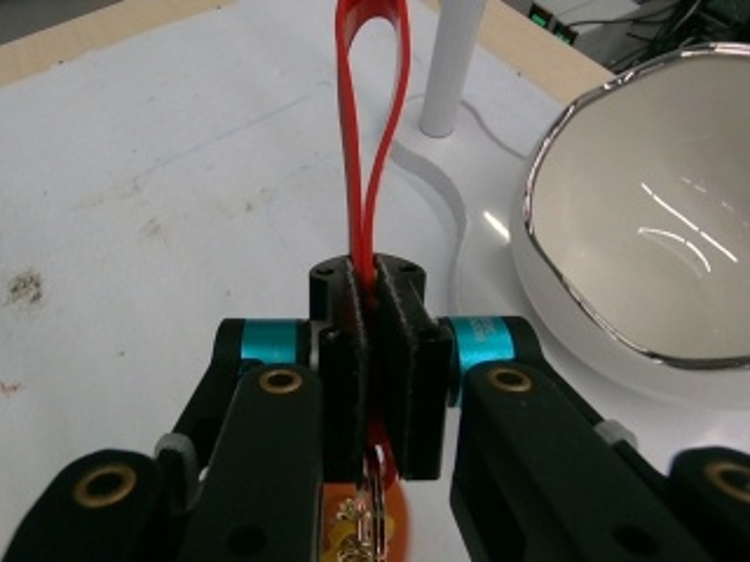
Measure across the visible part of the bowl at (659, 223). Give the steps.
Physical span ≈ 12.9 cm
Edges: (658, 59), (658, 394)
Span in pixels = 394 - 59 = 335 px
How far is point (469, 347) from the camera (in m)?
0.081
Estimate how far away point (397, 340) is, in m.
0.085
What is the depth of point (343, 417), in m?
0.082
